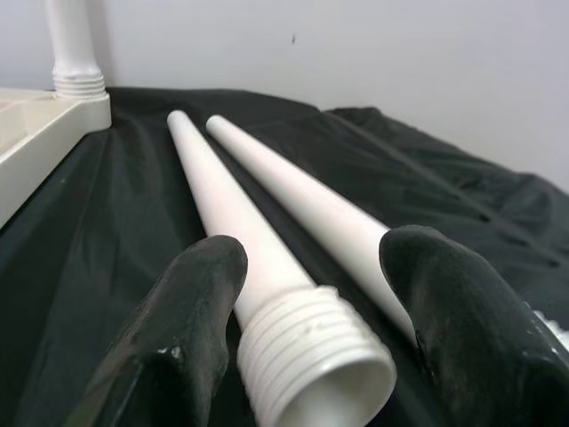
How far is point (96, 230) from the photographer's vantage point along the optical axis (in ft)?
0.764

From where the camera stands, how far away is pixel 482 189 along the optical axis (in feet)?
1.168

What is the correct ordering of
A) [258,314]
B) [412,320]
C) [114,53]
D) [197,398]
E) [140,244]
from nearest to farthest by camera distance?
[197,398] → [412,320] → [258,314] → [140,244] → [114,53]

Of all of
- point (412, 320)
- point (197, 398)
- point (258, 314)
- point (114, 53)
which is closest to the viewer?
point (197, 398)

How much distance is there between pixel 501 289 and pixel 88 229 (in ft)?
0.785

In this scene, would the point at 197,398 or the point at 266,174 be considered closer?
the point at 197,398

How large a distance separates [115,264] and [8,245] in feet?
0.207

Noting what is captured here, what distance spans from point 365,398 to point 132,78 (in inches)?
21.21

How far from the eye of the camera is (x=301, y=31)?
1.765 feet

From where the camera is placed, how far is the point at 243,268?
0.100 metres

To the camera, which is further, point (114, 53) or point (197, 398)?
point (114, 53)

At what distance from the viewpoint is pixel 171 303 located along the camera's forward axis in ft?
0.212

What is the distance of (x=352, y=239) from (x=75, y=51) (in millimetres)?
380

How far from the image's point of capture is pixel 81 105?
390 millimetres

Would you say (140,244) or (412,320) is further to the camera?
(140,244)

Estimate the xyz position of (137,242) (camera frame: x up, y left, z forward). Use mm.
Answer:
(-20, 92, 223)

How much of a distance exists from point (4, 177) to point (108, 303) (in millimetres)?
129

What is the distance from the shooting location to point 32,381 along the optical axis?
13.4 centimetres

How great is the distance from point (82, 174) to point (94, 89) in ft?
0.496

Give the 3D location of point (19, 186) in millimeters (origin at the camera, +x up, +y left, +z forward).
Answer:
(17, 185, 247)

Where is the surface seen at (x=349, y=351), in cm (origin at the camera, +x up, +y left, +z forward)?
(-3.9, -1.8, 9.7)

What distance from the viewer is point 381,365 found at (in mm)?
100

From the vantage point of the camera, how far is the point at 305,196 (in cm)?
23.1
